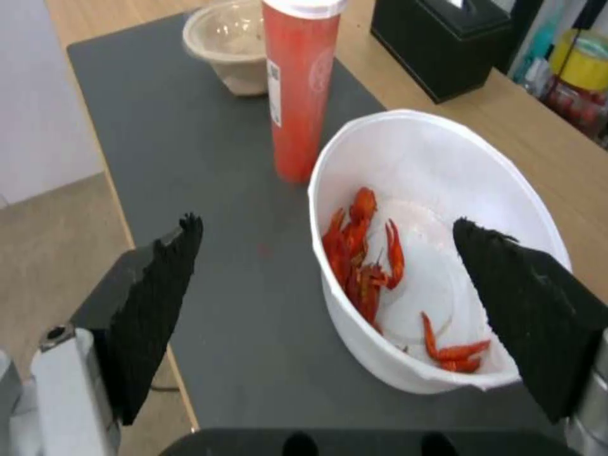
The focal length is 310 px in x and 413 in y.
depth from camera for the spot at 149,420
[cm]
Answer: 90.1 centimetres
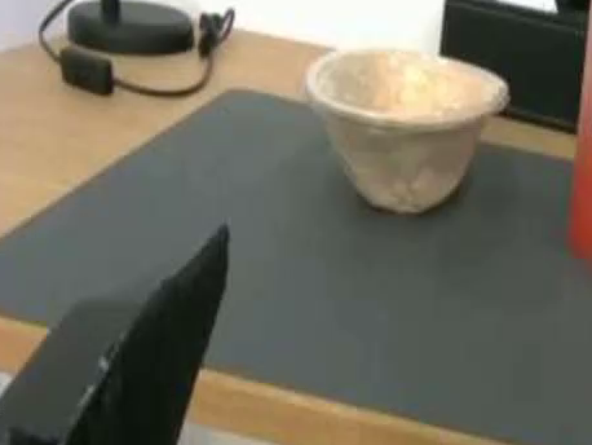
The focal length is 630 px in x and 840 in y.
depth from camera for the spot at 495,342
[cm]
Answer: 33.8 centimetres
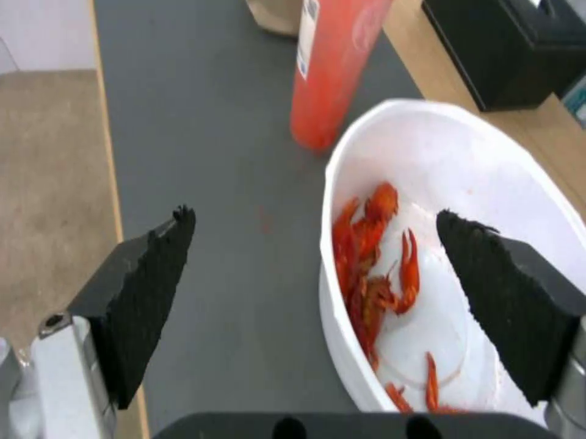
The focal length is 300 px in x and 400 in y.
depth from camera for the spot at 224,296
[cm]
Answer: 26.0 centimetres
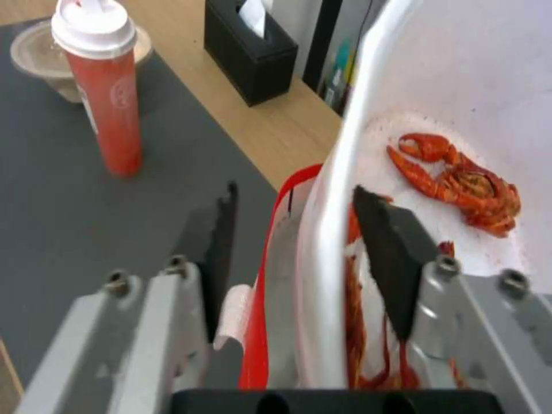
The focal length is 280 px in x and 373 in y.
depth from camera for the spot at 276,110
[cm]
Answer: 65.7 centimetres
